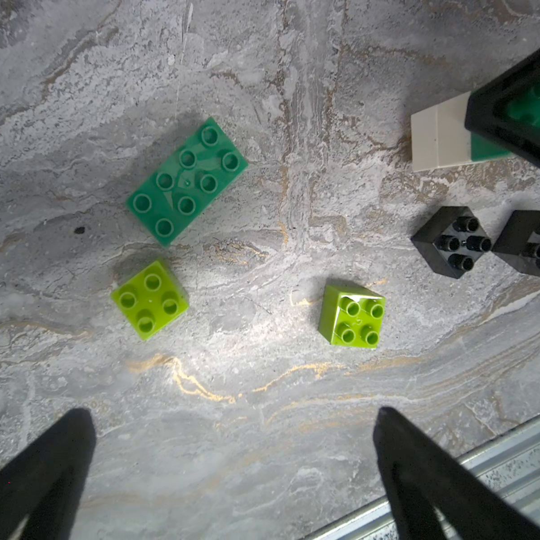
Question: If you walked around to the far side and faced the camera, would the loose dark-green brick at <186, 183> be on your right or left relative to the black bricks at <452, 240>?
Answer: Right

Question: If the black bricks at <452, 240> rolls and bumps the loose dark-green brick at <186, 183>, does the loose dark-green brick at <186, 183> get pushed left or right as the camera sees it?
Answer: Left

